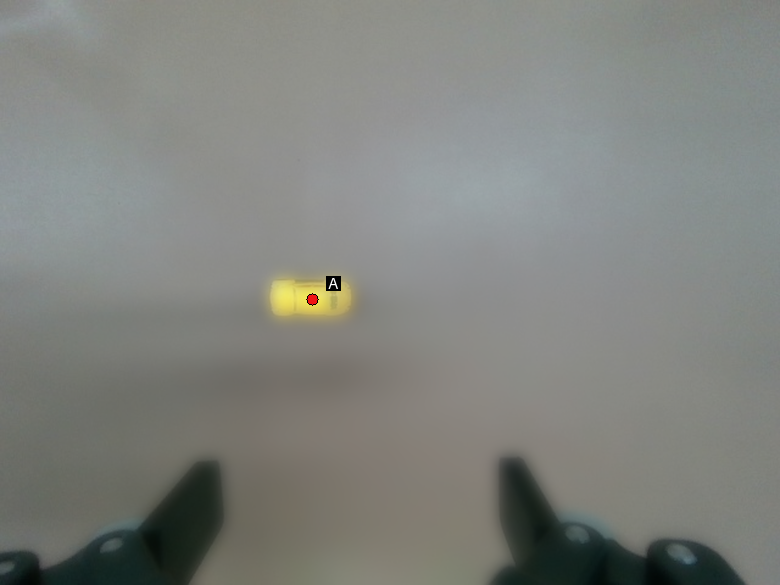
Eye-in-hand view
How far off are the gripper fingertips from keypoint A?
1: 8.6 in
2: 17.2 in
2
